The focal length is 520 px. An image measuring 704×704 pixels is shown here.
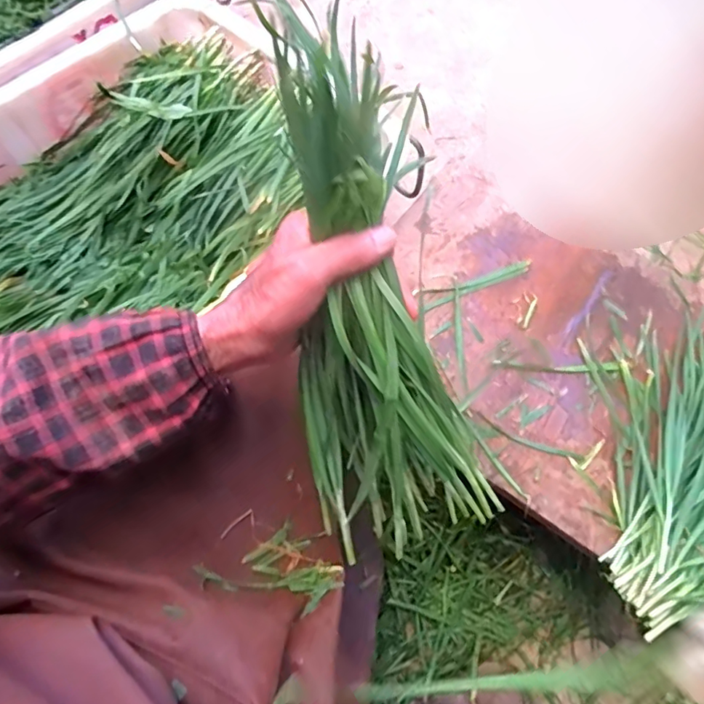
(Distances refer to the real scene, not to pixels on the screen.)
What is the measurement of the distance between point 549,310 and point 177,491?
455 mm

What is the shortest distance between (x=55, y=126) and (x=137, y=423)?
612 mm

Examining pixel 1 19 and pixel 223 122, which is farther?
pixel 1 19

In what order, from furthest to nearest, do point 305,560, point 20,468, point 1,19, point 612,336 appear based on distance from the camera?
point 1,19
point 612,336
point 305,560
point 20,468

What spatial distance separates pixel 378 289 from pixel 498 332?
0.321 metres

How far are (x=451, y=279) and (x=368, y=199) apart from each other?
33.6cm

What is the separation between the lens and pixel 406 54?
3.939 ft

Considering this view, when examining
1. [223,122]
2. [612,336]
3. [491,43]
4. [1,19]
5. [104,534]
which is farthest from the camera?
[491,43]

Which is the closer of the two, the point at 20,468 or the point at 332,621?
the point at 20,468

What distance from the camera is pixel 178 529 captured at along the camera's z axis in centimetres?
45.4

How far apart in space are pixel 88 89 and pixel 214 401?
632 mm

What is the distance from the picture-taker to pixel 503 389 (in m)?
0.591

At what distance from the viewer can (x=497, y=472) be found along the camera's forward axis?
0.559 metres

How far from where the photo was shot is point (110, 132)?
2.345 ft

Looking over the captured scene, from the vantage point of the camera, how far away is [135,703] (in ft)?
1.028

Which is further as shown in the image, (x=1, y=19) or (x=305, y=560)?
(x=1, y=19)

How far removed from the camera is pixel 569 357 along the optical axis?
60.1 centimetres

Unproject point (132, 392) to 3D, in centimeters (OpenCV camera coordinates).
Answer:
(-13.7, 2.4, 33.6)

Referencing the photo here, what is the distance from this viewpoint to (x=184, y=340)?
0.334 meters

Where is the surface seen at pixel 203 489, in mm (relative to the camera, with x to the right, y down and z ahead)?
(-126, 116, 461)

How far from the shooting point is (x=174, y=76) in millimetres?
689

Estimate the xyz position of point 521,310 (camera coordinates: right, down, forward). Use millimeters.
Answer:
(208, -52, 629)

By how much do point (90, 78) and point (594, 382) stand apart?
2.626ft
